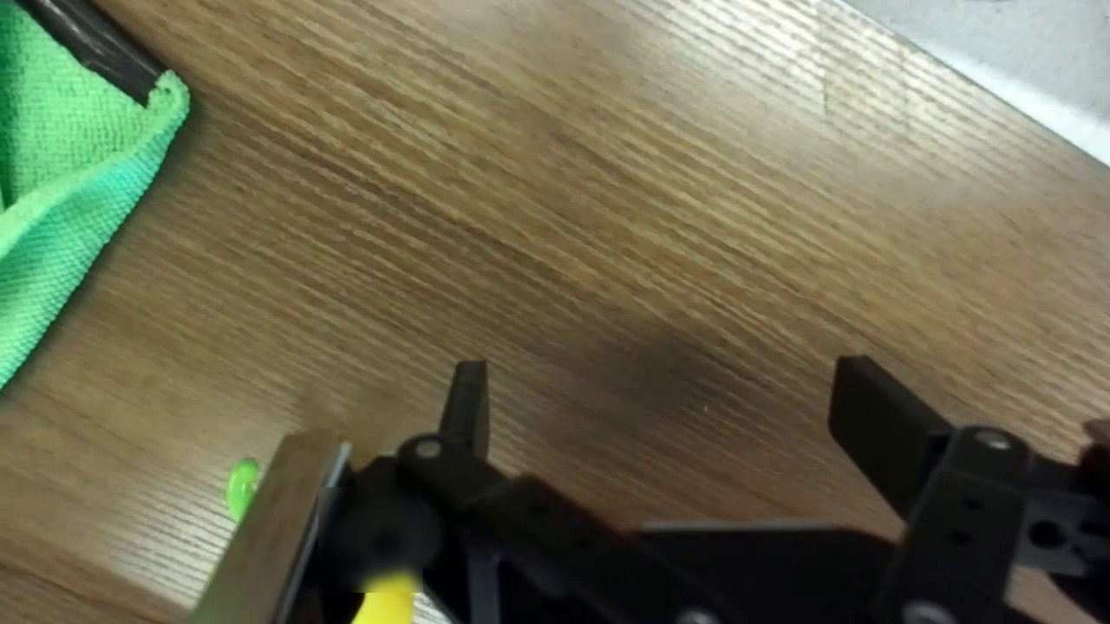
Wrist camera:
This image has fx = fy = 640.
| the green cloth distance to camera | 0.191 meters. |
